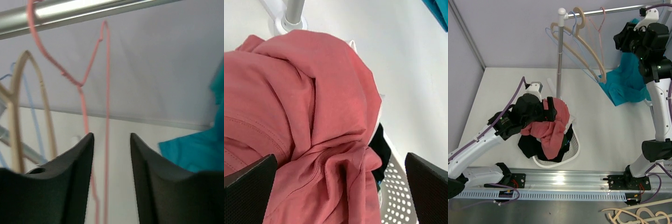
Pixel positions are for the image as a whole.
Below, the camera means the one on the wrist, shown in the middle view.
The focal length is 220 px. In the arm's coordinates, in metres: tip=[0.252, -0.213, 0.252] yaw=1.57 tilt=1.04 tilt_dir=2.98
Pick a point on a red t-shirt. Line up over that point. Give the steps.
Red t-shirt: at (289, 106)
Where the gripper would land: (317, 158)
Gap right in the image ≈ -0.031 m
Gap up in the image ≈ 0.049 m
Image right, in the arm's axes = (cos(yaw), sin(yaw)) = (cos(1.57), sin(1.57)) = (0.001, 1.000)
Image up, in the arm's axes = (-sin(yaw), cos(yaw)) = (-1.000, 0.001)
Move = gap right × image right + gap up × image up = -0.031 × (0.001, 1.000) + 0.049 × (-1.000, 0.001) = (-0.049, -0.031) m
New position = tip + move = (0.252, -0.213) + (-0.049, -0.031) = (0.203, -0.244) m
Length of the move = √((-0.049)² + (-0.031)²) = 0.058 m
Lined up before moving (within 0.02 m)? 0.058 ≥ 0.02, so no
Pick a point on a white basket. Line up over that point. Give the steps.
White basket: at (400, 219)
Where the gripper would land: (317, 158)
Gap right in the image ≈ 0.155 m
Gap up in the image ≈ -0.099 m
Image right, in the arm's axes = (cos(yaw), sin(yaw)) = (cos(1.57), sin(1.57)) = (0.001, 1.000)
Image up, in the arm's axes = (-sin(yaw), cos(yaw)) = (-1.000, 0.001)
Move = gap right × image right + gap up × image up = 0.155 × (0.001, 1.000) + (-0.099) × (-1.000, 0.001) = (0.099, 0.155) m
New position = tip + move = (0.252, -0.213) + (0.099, 0.155) = (0.351, -0.058) m
Length of the move = √(0.099² + 0.155²) = 0.184 m
Lined up before moving (within 0.02 m)? 0.184 ≥ 0.02, so no
